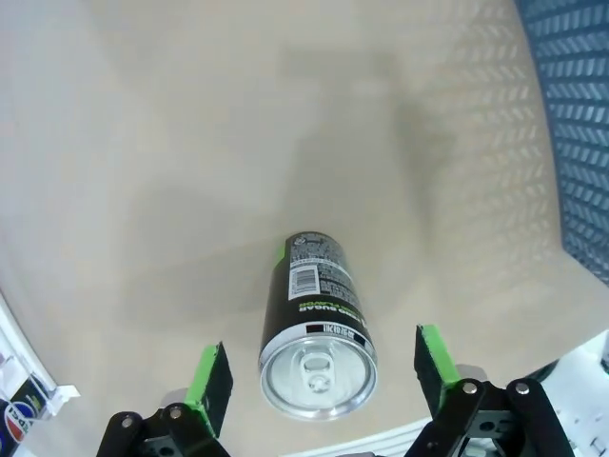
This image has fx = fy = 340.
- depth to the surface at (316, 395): 5.7 in
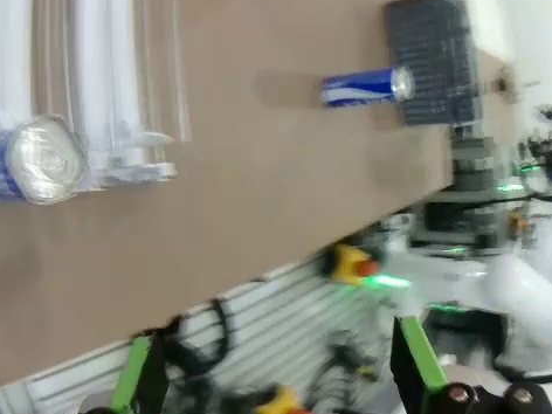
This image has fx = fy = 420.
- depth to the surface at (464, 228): 110.5 in
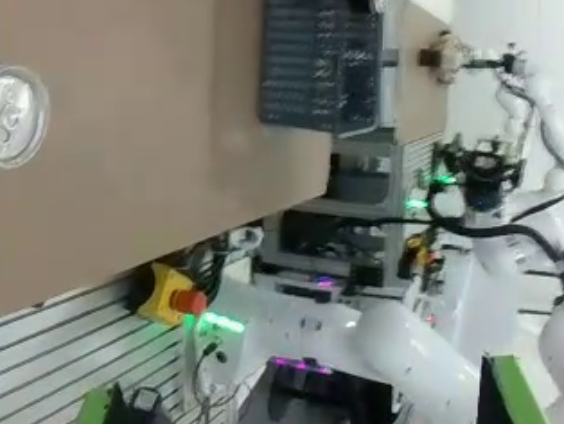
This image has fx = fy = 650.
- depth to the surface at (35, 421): 30.4 in
